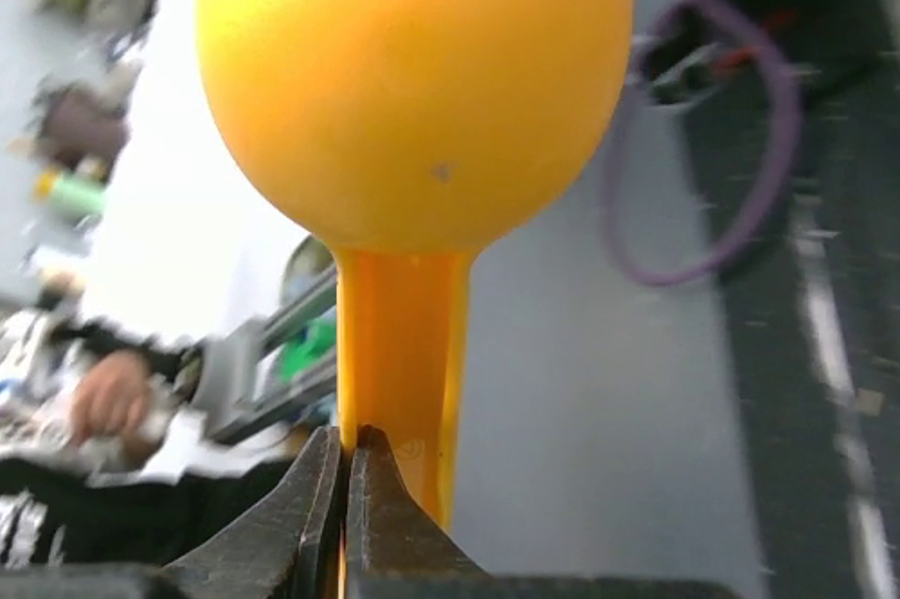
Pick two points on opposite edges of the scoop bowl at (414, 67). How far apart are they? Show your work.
True size ≈ 5.4 cm
Edges: (206, 88), (618, 88)
Apparent size = 618 − 206 = 412 px
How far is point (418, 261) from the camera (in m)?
0.110
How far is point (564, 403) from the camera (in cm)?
48.8
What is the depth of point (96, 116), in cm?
234.6
